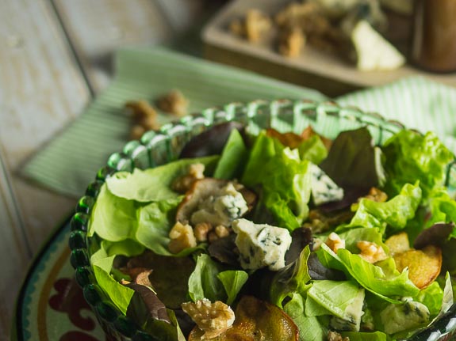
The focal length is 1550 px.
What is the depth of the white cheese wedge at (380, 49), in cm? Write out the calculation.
Endpoints: (354, 25), (400, 67)
Actual span ≈ 4.4 cm
Span in pixels = √((400 - 354)² + (67 - 25)²) = 62 px
Depth = focal length · actual span / span in pixels = 1550 · 4.4 / 62 = 110.0 cm
